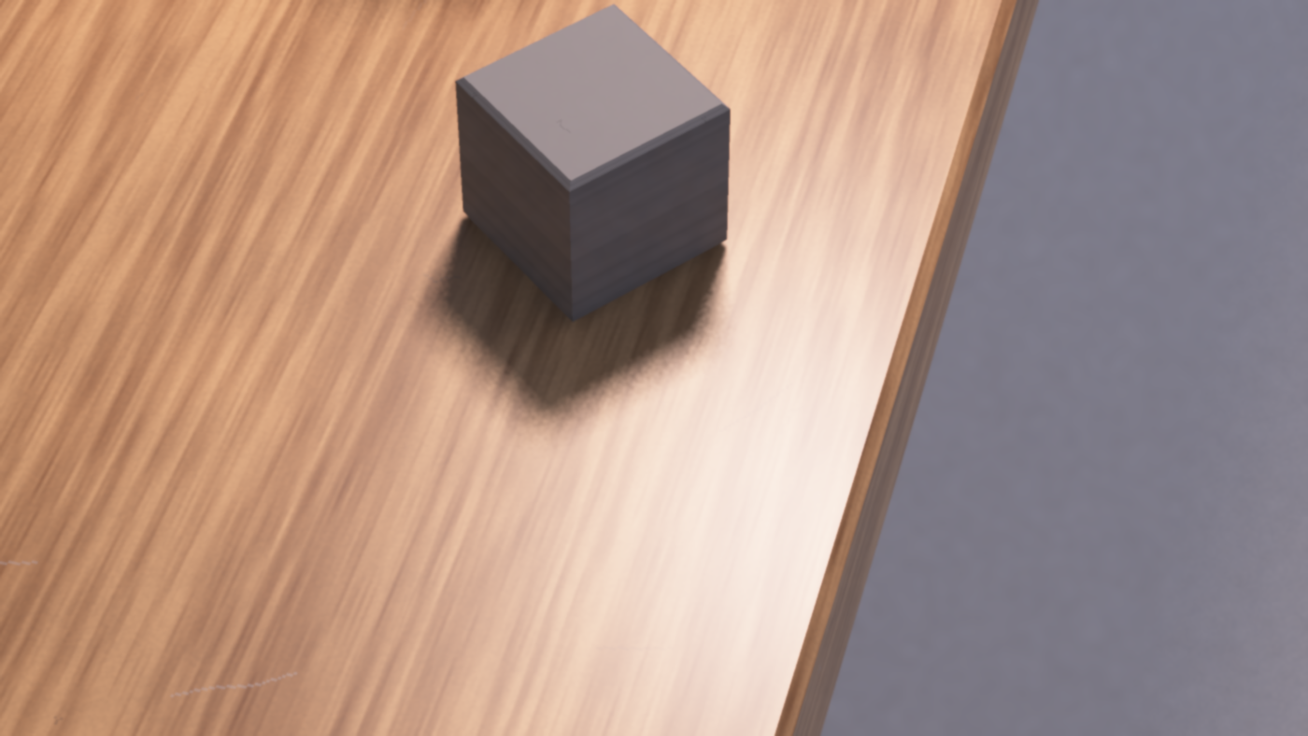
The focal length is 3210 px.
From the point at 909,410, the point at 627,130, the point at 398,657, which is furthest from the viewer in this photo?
the point at 909,410

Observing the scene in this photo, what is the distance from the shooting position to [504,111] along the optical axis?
17.39 inches

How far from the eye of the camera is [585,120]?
441 millimetres

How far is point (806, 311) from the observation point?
0.454m

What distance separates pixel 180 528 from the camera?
0.427 meters

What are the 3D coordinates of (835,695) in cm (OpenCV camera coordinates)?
(7.6, 13.8, 134.8)

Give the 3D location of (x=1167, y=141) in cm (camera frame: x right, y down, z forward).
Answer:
(25.2, -11.1, 157.5)

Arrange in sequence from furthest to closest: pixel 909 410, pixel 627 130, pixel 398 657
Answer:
pixel 909 410, pixel 627 130, pixel 398 657

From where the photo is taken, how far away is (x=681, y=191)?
0.448m

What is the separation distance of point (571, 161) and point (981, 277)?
3.576ft

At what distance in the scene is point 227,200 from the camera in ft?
1.539

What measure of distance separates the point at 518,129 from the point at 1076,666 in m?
0.953

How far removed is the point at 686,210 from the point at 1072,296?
1.070 m

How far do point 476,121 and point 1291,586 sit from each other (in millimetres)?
996

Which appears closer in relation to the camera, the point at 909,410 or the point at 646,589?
the point at 646,589

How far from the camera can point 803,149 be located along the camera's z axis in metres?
0.476

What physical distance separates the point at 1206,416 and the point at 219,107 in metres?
1.023

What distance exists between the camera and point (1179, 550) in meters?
1.401

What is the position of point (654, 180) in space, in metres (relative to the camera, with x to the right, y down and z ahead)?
(0.000, -0.026, 0.443)

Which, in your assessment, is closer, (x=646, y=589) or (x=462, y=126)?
(x=646, y=589)

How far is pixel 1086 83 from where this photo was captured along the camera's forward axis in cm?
160.4

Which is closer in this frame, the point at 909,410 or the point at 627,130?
the point at 627,130

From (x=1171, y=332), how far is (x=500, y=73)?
1074 millimetres
